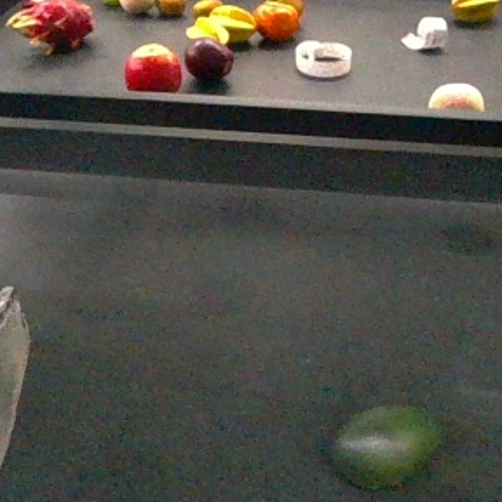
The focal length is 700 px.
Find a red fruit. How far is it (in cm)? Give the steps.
Position in the image: (154, 70)
Opposite edges: (124, 67), (180, 67)
Apparent span = 180 − 124 = 56 px
Physical span ≈ 8.9 cm
Distance from the camera = focal length × physical span / apparent span = 700 × 8.9 / 56 = 111.2 cm
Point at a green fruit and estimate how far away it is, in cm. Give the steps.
Position in the image: (386, 445)
Opposite edges: (349, 481), (420, 409)
Apparent span = √((420 − 349)² + (481 − 409)²) = 101 px
Physical span ≈ 8.0 cm
Distance from the camera = focal length × physical span / apparent span = 700 × 8.0 / 101 = 55.4 cm
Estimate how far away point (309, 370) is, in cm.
64.9
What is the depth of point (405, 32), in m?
1.362
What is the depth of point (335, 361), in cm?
65.9
